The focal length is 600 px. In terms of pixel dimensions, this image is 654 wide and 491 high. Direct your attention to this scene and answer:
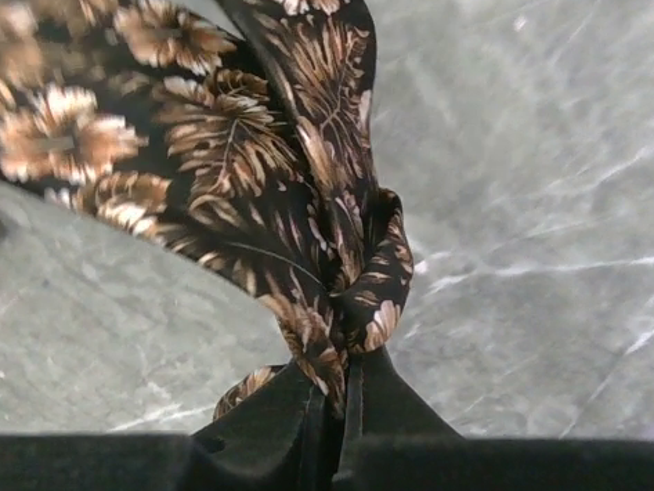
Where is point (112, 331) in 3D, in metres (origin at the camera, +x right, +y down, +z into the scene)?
(-0.102, 0.041, 0.294)

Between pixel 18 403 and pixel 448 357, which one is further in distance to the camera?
pixel 448 357

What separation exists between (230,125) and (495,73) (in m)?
0.205

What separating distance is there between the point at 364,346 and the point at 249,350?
0.198 m

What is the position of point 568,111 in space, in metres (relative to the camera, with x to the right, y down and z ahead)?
(0.131, -0.072, 0.316)

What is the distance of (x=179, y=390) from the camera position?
1.009 ft

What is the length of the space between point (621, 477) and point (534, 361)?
0.341m

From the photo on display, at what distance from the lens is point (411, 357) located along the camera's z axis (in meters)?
0.331

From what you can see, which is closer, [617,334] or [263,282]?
[263,282]

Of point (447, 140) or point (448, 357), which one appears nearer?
point (447, 140)

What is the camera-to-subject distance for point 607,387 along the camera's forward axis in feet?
1.199

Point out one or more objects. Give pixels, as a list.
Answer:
- tie [230,140]

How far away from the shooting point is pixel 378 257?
0.141 meters

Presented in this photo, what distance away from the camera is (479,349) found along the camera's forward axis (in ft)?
1.112

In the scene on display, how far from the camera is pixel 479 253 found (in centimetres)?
32.5

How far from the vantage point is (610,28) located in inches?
12.22

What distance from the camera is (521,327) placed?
1.121ft

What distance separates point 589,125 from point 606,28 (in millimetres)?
51
